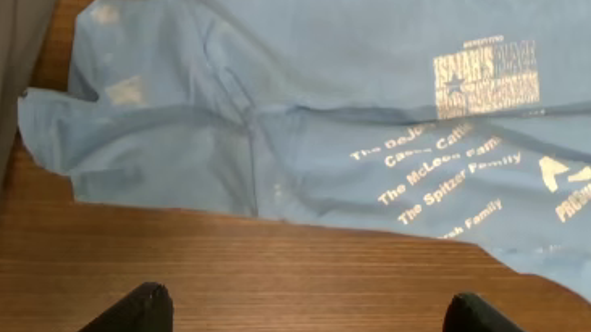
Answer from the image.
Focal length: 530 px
I'd like the distance from the camera to point (452, 89). A rough figure will do. It's about 16 inches away.
Point (25, 99) — depth? A rough figure will do. 12 inches or so.
What's the distance from my viewpoint to point (184, 81)? A rough figure will do. I'd say 14 inches.
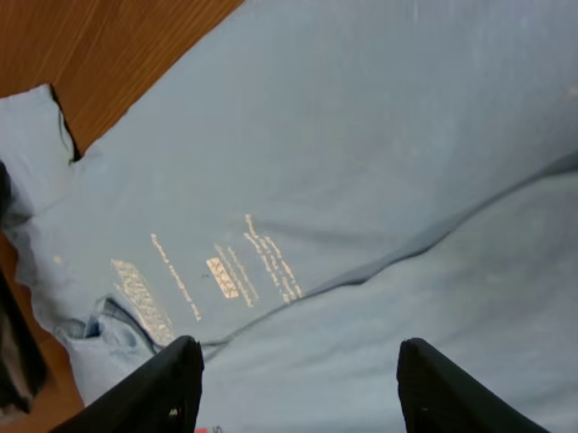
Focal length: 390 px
I'd like the distance from the camera to the shirt at (400, 156). A rough figure will do. It's about 9 inches away.
Point (189, 391) — depth? A rough figure will do. 3 inches or so.
What's the distance from my viewpoint to point (114, 29)? A rough figure will do. I'd say 13 inches.
